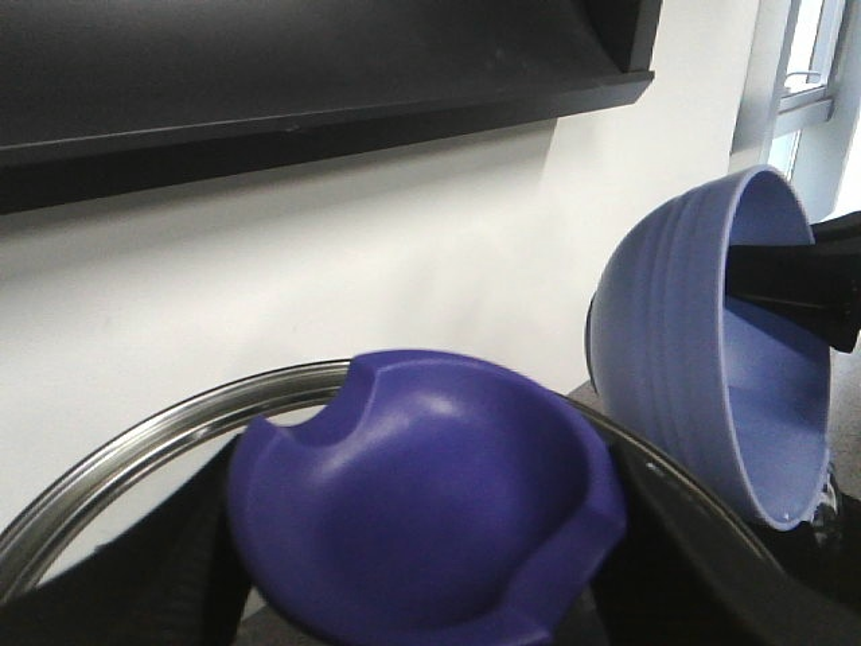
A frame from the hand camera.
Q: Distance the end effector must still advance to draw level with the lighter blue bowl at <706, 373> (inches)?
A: Around 4.1 inches to go.
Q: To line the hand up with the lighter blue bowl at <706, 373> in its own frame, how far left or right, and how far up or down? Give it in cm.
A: It's 9.5 centimeters right and 3.2 centimeters down in the gripper's frame.
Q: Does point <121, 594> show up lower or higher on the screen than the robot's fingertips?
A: Point <121, 594> is lower in the image.
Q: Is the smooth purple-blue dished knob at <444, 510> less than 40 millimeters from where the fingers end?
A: Yes.
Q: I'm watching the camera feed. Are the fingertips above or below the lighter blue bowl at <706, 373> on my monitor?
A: The fingertips appear below the lighter blue bowl at <706, 373> in the photo.
